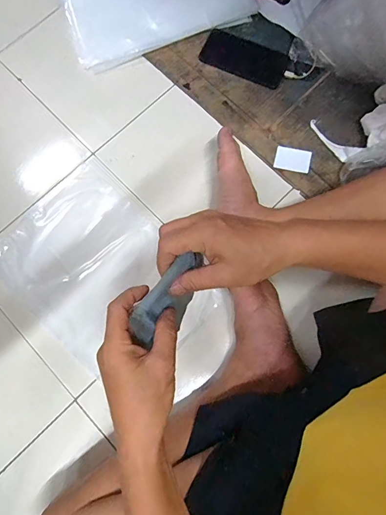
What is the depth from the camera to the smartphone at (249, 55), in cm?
66.6
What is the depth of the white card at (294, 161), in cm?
62.2
